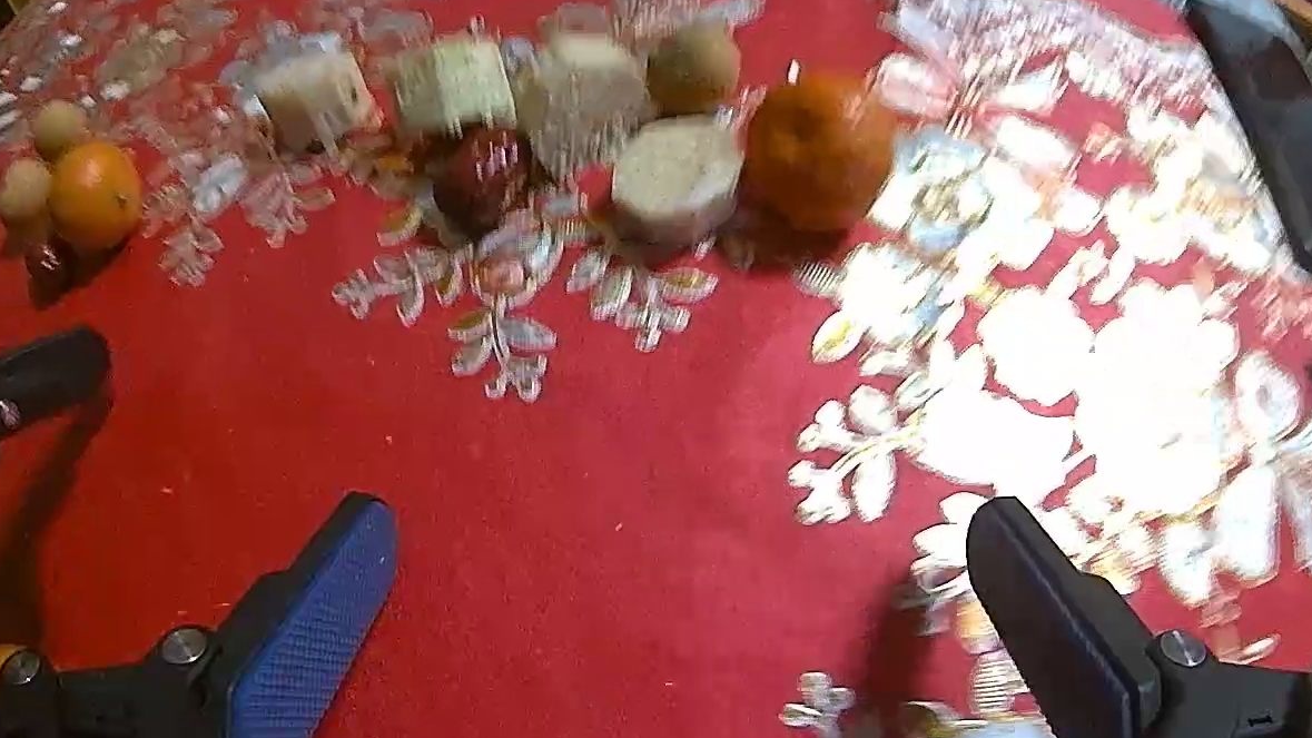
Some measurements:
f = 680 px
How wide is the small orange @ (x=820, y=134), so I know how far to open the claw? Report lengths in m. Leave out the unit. 0.032
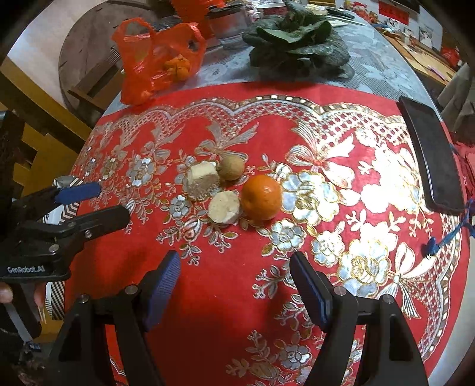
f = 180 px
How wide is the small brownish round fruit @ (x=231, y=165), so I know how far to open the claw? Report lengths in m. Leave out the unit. 0.023
